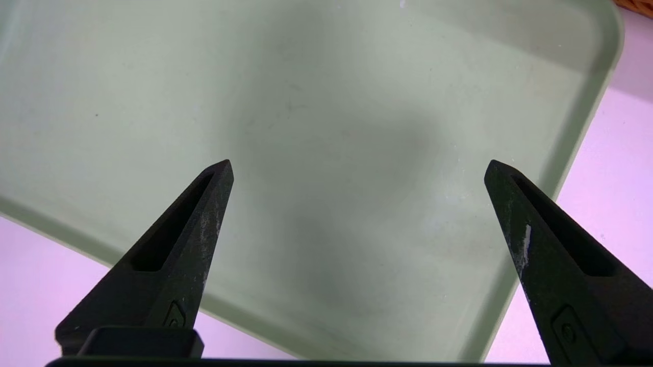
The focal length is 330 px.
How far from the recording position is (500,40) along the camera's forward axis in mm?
202

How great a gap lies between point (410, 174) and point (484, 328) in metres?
0.104

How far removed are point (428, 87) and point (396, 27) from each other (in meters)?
0.043

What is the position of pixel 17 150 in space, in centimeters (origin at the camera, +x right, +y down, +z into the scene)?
(-22.0, -2.5, 23.1)

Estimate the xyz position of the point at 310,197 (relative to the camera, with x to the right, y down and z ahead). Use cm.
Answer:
(-1.2, 0.8, 21.2)

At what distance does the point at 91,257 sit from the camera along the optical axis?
217mm

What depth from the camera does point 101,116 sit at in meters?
0.225

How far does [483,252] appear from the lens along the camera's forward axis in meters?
0.202

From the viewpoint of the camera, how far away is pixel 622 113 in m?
0.197

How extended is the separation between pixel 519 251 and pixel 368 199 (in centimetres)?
12.0

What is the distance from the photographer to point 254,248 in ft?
0.705

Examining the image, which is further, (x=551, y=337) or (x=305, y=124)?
(x=305, y=124)

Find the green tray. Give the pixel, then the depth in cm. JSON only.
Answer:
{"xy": [326, 102], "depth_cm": 21.1}

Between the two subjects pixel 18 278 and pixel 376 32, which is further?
pixel 18 278

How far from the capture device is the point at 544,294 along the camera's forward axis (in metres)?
0.080

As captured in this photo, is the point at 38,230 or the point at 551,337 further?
the point at 38,230

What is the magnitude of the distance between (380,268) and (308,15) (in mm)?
168

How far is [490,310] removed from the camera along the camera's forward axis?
0.200 metres
